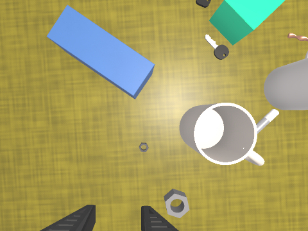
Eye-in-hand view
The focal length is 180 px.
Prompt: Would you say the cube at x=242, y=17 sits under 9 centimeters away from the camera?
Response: no

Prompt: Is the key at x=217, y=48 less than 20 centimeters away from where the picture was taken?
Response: no

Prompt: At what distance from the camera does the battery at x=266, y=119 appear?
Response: 27.9 centimeters

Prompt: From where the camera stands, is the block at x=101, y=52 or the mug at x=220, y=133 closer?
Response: the block

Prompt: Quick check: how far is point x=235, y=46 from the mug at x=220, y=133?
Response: 13.2 centimeters

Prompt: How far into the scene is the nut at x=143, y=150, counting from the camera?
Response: 26.9 centimeters

